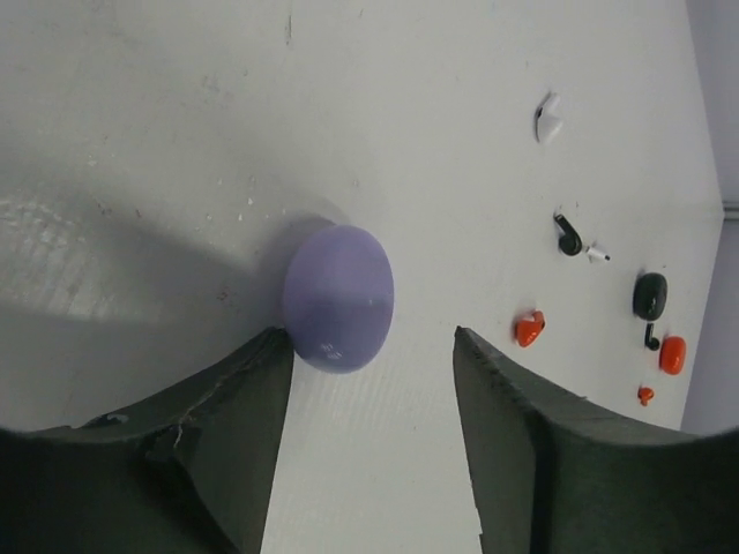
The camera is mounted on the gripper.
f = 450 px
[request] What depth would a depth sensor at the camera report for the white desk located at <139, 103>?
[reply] 114 millimeters
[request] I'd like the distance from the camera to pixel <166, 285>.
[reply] 124 millimeters
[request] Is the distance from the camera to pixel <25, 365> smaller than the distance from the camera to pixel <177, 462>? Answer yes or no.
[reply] no
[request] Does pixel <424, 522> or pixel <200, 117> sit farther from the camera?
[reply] pixel <424, 522>
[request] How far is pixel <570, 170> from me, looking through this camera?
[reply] 303 millimeters
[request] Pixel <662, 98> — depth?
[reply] 436 millimeters
